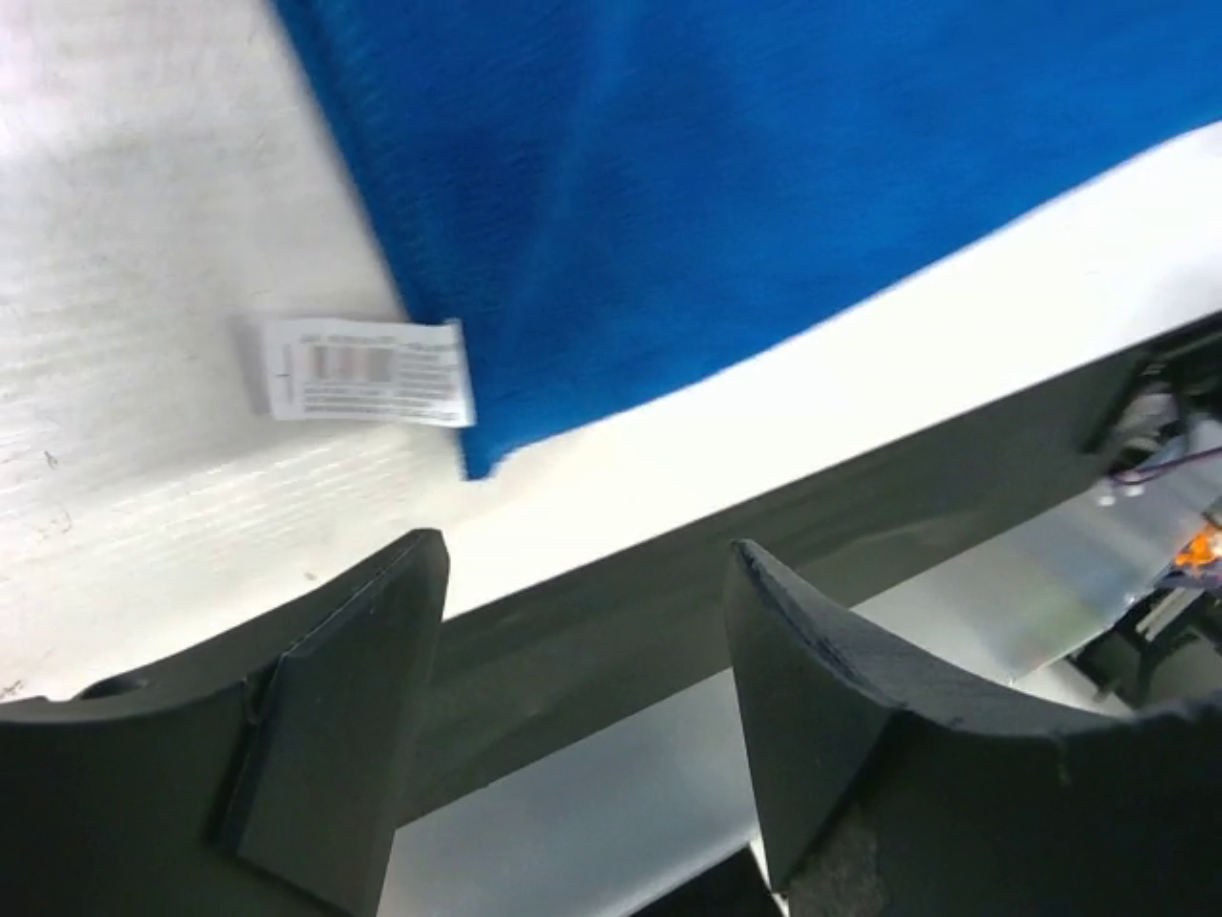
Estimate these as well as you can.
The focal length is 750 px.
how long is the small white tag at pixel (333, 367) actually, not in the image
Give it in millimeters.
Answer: 40 millimeters or so.
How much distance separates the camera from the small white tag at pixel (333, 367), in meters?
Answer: The depth is 0.151 meters.
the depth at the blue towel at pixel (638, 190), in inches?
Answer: About 5.9 inches from the camera.
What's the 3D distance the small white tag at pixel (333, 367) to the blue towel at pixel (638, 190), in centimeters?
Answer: Around 7.1 centimeters.
